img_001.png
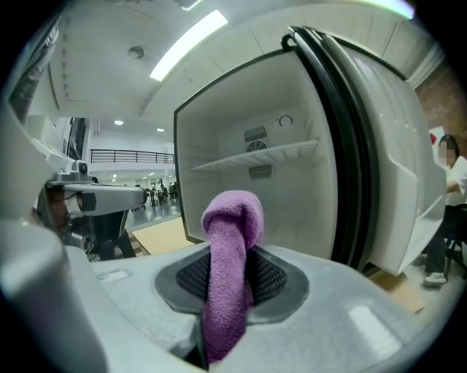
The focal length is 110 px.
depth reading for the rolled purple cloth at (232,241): 0.074 meters
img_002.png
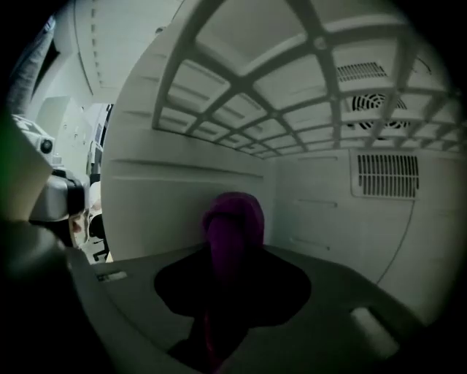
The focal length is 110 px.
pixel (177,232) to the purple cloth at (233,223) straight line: 0.052 meters
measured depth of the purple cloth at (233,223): 0.079 meters
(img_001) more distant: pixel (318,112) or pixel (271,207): pixel (271,207)
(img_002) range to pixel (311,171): 0.132 meters
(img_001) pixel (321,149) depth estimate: 0.160 meters
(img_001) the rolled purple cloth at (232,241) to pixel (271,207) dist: 0.345 meters
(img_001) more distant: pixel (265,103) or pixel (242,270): pixel (265,103)
